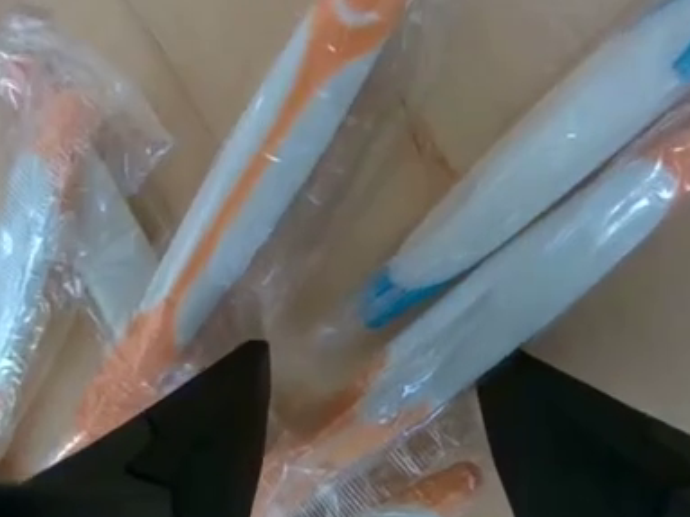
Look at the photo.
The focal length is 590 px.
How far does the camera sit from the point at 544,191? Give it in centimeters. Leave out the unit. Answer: 7.3
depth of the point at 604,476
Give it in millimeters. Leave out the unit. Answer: 69
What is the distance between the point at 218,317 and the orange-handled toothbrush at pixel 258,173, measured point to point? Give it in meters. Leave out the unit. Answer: 0.026
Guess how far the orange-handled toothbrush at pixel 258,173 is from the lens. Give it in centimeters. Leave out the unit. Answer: 8.1
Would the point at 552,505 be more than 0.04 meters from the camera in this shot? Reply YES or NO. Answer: YES
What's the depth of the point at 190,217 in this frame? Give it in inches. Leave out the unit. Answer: 3.4
